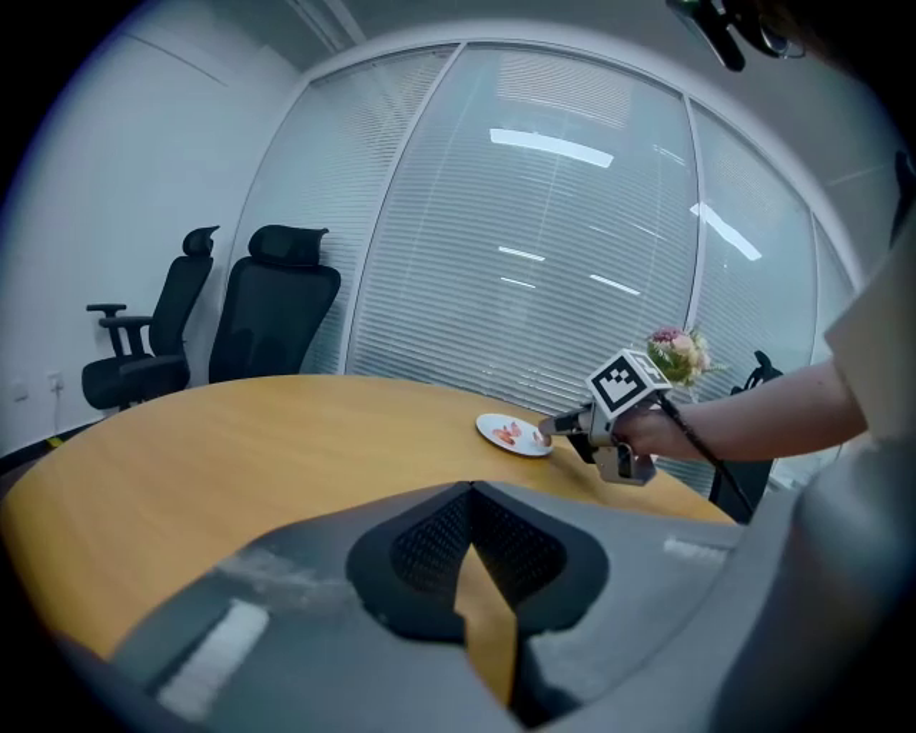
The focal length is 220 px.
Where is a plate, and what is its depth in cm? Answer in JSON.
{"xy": [514, 431], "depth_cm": 40.6}
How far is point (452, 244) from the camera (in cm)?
60.9
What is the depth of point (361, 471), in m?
0.209
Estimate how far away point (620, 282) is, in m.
0.532
